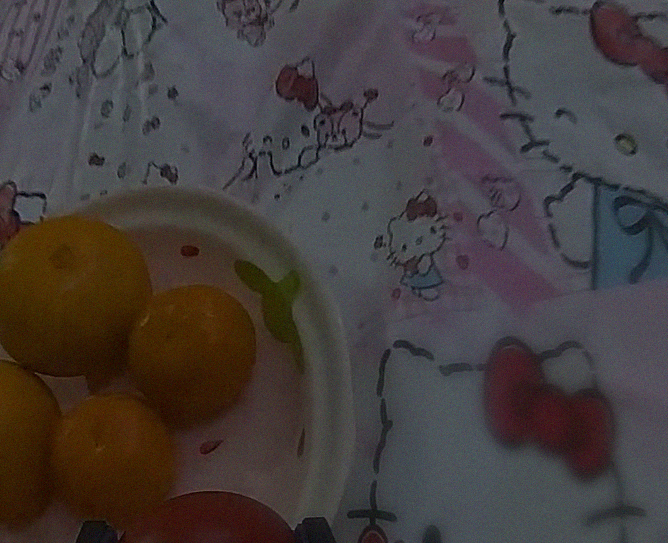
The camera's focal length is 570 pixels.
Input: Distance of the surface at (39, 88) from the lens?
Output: 12.1 inches
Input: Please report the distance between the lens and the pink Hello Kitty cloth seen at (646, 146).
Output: 7.4 inches
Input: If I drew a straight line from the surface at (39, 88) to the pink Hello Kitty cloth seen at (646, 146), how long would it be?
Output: 12.6 inches
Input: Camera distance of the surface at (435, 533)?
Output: 5.7 inches
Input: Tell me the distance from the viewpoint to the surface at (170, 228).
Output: 8.4 inches
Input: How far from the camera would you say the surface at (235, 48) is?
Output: 11.0 inches
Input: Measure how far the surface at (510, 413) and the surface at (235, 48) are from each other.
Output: 8.6 inches
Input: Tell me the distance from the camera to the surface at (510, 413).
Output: 6.3 inches
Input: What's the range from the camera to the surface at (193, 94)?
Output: 10.0 inches
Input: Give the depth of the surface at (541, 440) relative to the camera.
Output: 6.0 inches
